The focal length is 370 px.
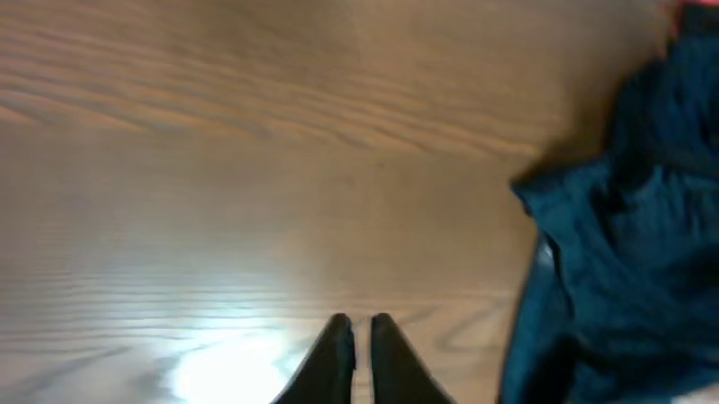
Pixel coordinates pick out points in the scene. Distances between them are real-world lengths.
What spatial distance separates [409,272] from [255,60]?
0.875 ft

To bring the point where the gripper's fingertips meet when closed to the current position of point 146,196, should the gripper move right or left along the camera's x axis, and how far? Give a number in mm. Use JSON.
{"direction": "left", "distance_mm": 180}

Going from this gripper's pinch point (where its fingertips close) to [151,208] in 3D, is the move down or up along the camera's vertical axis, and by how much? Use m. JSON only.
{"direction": "up", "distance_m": 0.029}

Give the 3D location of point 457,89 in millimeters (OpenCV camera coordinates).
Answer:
(109, -130, 417)

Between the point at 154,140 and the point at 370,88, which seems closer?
the point at 154,140

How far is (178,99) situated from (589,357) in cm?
58.8

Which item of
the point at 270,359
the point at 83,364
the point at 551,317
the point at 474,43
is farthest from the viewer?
the point at 551,317

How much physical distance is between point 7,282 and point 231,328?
0.169 meters

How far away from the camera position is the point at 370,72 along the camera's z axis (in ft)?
1.224

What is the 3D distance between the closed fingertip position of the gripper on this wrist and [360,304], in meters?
0.300

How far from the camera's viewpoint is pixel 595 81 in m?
0.505

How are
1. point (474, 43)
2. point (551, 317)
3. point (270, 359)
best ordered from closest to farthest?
point (270, 359)
point (474, 43)
point (551, 317)

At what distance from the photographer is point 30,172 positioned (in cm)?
27.2

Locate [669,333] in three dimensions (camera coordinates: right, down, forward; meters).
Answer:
(0.403, 0.173, 0.475)

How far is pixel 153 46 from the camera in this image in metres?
0.297

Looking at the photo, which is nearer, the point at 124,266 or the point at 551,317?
the point at 124,266

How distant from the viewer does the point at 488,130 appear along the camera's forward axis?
1.435ft

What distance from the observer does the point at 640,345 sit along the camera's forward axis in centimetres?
47.9

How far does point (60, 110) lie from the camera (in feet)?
0.906

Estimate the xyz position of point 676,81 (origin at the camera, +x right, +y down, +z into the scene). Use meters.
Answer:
(0.470, -0.182, 0.540)

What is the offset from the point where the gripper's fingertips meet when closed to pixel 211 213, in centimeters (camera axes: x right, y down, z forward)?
(-13.3, -2.4, 22.8)

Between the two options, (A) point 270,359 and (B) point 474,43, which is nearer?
(A) point 270,359

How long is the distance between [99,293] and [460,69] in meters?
0.415

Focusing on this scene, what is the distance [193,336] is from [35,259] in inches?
5.27

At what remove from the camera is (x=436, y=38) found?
1.315 feet

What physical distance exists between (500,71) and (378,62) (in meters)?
0.164

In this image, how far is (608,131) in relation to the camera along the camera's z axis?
0.521m
